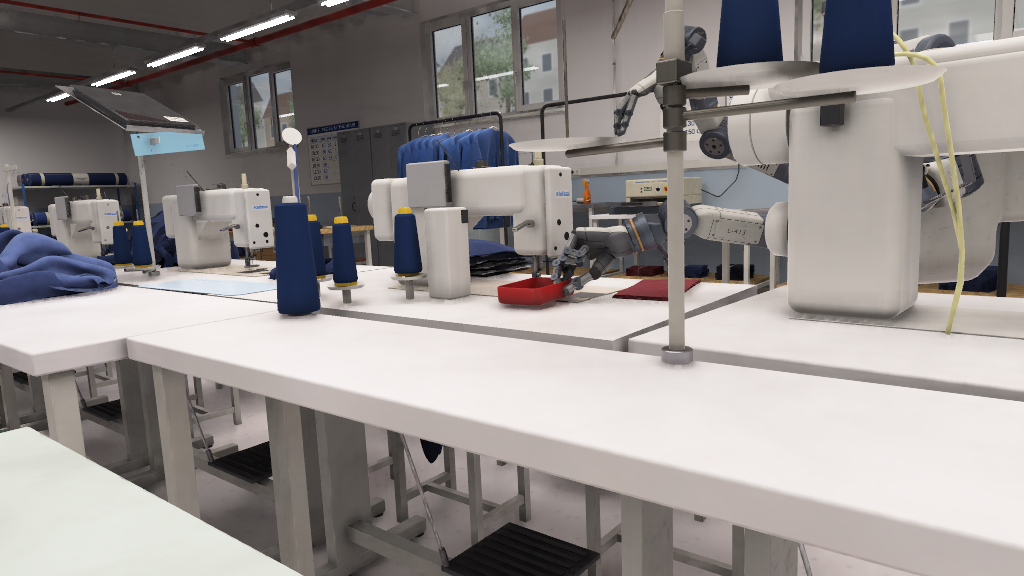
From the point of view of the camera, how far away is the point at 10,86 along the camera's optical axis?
37.043 ft

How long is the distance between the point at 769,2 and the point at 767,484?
1.522 ft

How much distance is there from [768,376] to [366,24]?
27.626ft

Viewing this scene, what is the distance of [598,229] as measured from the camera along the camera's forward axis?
1.127 meters

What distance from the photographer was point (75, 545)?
441 millimetres

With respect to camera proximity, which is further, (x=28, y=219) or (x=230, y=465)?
(x=28, y=219)

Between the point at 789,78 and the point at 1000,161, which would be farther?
the point at 1000,161

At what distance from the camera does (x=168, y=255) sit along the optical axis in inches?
87.40

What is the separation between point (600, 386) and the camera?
2.131ft

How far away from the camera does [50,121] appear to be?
1176.8 cm

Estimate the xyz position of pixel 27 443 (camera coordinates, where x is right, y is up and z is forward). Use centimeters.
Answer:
(-46.8, -15.0, 64.4)

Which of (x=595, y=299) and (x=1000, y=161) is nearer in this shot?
(x=595, y=299)

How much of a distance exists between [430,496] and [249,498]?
602 mm

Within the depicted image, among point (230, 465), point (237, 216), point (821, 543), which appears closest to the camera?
point (821, 543)

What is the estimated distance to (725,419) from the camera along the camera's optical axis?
0.542 m

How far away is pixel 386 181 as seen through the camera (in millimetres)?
1444

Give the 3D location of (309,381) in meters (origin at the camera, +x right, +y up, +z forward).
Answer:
(-0.219, -0.101, 0.722)

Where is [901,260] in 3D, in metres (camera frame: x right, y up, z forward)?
(0.502, 0.035, 0.860)

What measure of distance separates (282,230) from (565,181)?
509mm

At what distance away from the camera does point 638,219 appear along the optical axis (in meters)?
1.112

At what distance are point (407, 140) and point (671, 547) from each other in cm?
663.3

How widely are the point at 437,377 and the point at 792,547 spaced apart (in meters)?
0.694

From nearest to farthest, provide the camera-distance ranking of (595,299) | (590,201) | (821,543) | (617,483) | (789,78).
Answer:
1. (821,543)
2. (617,483)
3. (789,78)
4. (595,299)
5. (590,201)
